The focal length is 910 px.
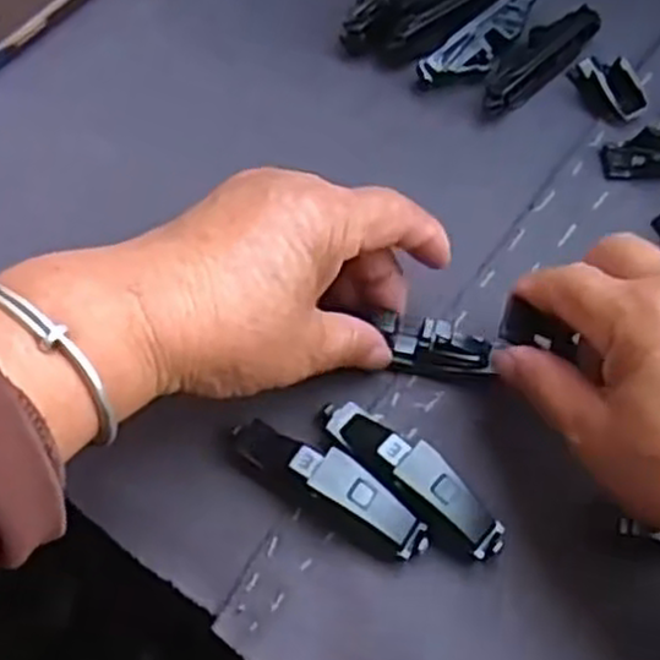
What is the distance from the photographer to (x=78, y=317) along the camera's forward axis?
26.3cm

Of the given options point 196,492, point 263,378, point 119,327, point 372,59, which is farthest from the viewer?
point 372,59

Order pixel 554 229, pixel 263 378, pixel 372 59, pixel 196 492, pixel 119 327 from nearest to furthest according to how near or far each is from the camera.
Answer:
pixel 119 327
pixel 263 378
pixel 196 492
pixel 554 229
pixel 372 59

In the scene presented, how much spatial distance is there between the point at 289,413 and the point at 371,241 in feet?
0.24

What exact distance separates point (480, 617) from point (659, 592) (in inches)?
2.63

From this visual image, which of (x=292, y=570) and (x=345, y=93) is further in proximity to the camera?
(x=345, y=93)

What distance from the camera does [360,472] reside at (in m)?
0.32

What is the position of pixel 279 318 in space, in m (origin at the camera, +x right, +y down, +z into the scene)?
(-0.016, -0.003, 0.292)

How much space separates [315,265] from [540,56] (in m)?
0.20

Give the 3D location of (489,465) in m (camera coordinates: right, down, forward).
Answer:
(0.061, 0.052, 0.347)

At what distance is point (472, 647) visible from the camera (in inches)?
12.48

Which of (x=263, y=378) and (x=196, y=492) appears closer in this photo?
(x=263, y=378)

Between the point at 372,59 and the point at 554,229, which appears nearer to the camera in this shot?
the point at 554,229

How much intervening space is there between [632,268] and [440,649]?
14.9cm

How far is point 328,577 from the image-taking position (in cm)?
32.6

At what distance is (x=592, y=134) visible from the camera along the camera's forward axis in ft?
1.38

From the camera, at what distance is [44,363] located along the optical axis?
0.25 m

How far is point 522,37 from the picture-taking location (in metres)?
0.44

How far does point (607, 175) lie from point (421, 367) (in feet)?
0.44

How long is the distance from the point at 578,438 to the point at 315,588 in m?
0.11

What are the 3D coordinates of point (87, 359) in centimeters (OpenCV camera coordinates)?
(-6.8, 0.8, 26.0)

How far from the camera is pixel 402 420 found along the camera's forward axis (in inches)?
13.92

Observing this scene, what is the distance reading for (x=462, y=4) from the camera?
17.22 inches
